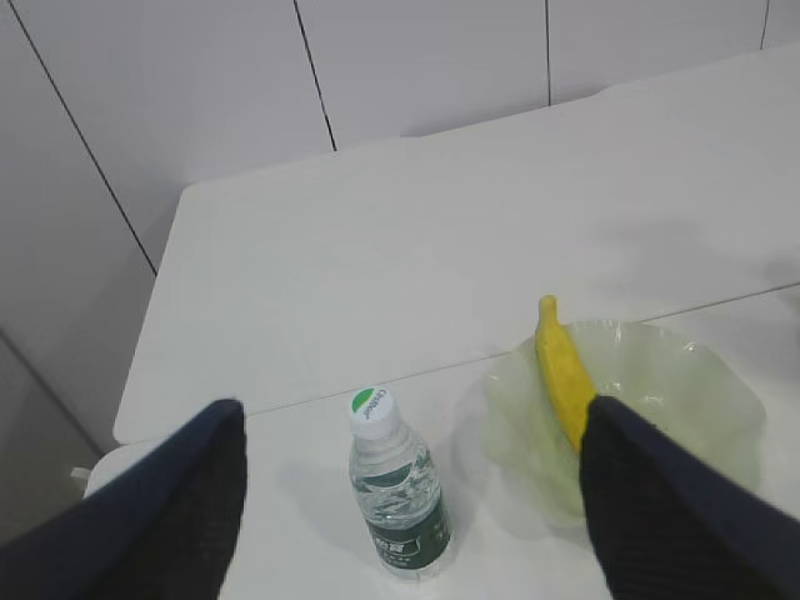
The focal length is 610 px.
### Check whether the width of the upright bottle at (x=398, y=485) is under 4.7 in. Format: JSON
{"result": true}

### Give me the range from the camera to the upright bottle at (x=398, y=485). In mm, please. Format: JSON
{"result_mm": 405}

